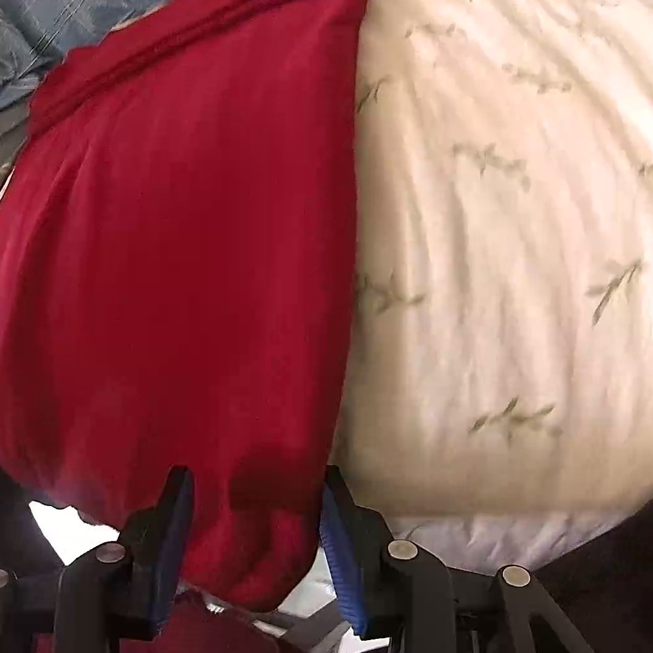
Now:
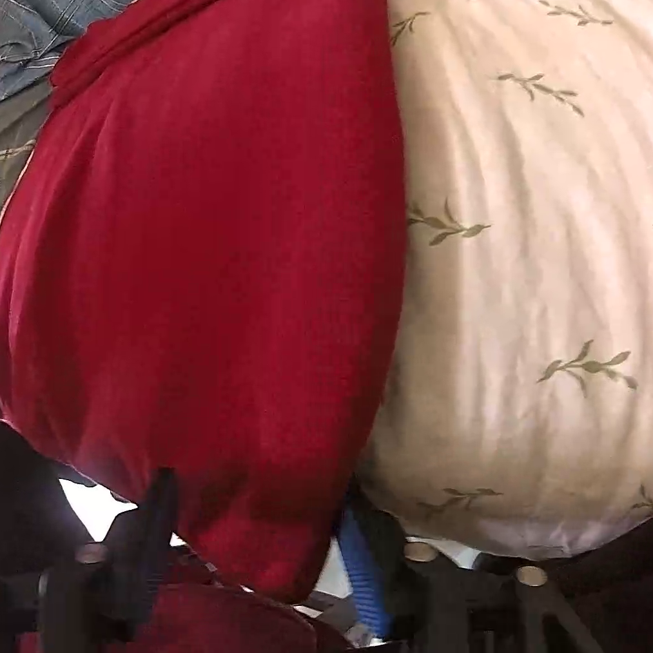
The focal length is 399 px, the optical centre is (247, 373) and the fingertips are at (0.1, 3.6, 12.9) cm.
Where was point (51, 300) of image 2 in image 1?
[31, 337]
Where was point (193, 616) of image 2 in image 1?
[169, 634]
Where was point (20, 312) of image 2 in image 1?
out of view
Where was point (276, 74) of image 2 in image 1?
[249, 128]
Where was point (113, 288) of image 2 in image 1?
[91, 331]
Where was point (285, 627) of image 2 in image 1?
[252, 646]
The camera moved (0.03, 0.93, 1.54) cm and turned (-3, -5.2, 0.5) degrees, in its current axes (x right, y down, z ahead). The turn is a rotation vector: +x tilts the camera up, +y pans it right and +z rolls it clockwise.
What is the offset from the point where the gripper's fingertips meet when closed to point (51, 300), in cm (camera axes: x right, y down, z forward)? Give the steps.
In image 1: (31, 337)
Lens distortion: too large to triangulate
Depth by eye ~ 18.3 cm
Right of the camera ~ -10.0 cm
Down from the camera ~ -3.7 cm
Offset = (right, down, depth) - fingertips = (-10.0, -3.7, 18.3) - (0.1, 3.6, 12.9) = (-10.1, -7.3, 5.4) cm
Would closing now pinch that exact spot? no
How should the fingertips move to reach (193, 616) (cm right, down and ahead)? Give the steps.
In image 1: (169, 634)
Lens distortion: too large to triangulate
Depth by eye ~ 15.2 cm
Right of the camera ~ -2.4 cm
Down from the camera ~ 10.8 cm
Offset = (right, down, depth) - fingertips = (-2.4, 10.8, 15.2) - (0.1, 3.6, 12.9) = (-2.5, 7.2, 2.3) cm
Would closing now pinch that exact spot? no
